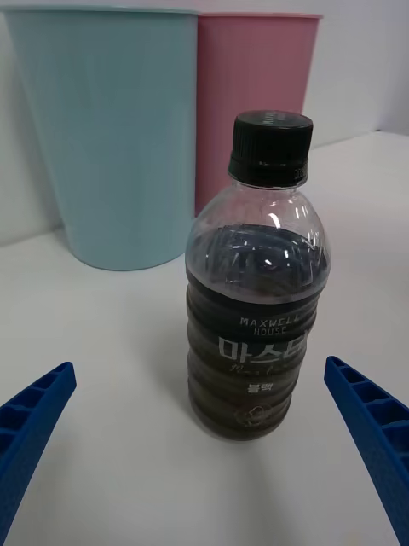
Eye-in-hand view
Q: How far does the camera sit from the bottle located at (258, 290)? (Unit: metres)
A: 0.138 m.
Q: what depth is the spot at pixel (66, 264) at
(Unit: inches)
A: 14.4 in.
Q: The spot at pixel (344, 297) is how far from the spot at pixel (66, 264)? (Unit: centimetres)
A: 29.0 cm.
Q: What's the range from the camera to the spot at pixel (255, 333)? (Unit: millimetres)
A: 148 mm.
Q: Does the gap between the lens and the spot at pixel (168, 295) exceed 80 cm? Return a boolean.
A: False
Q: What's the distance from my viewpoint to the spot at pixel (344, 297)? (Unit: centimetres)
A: 31.8 cm.
